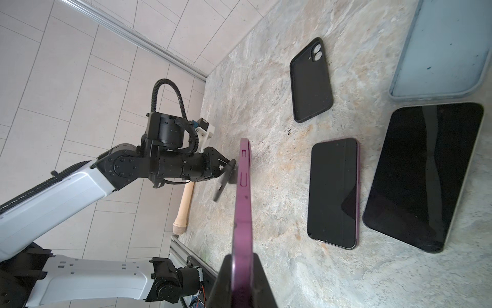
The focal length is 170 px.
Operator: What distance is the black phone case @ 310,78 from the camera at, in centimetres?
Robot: About 34.0 centimetres
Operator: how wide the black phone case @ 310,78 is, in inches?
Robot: About 3.2 inches
